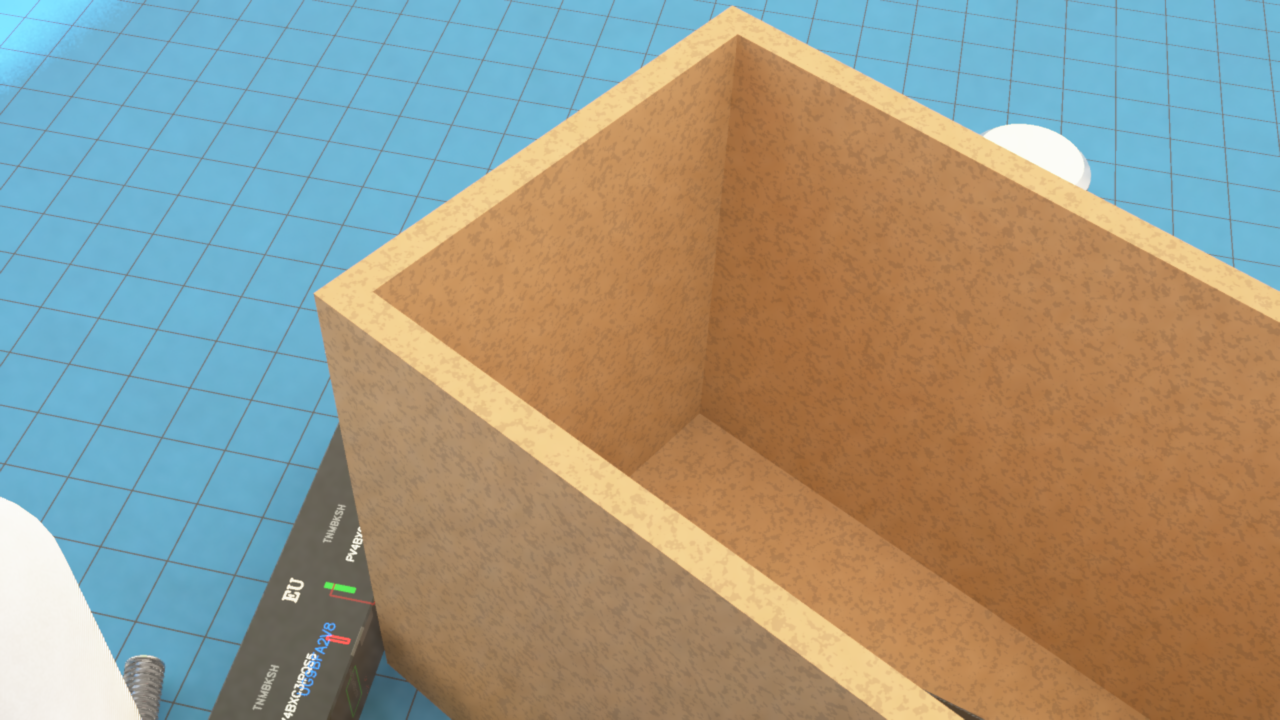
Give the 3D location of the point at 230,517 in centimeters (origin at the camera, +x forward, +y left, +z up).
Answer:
(64.0, 18.2, -7.0)

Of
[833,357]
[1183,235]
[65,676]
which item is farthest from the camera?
[1183,235]

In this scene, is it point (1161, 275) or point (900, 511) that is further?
point (900, 511)

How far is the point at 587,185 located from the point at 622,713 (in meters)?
0.176

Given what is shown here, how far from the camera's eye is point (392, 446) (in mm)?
457

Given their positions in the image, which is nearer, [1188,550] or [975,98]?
[1188,550]

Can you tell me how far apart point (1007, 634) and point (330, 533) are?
28.6 cm

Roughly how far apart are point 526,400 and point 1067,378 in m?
0.196

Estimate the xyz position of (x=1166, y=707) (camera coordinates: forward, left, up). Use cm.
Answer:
(57.5, -20.9, -13.8)

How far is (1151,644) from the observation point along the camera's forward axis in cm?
55.9

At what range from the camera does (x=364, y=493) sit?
498mm

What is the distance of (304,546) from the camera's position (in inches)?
23.00

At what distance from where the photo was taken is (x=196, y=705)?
580 mm

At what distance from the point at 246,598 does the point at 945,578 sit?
30.0 centimetres

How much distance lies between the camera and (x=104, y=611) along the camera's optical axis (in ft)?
1.992

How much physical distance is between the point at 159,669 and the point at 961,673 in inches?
12.79

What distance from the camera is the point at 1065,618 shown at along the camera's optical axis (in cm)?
58.6

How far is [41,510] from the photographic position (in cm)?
64.0

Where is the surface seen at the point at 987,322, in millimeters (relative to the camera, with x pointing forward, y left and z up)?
(519, -125, 13)

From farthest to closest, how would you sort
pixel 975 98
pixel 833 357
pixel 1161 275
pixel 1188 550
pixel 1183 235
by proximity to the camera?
pixel 975 98
pixel 1183 235
pixel 833 357
pixel 1188 550
pixel 1161 275

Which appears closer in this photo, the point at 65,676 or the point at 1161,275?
the point at 65,676

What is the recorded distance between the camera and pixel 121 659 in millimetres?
593

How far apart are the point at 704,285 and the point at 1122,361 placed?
0.616 ft
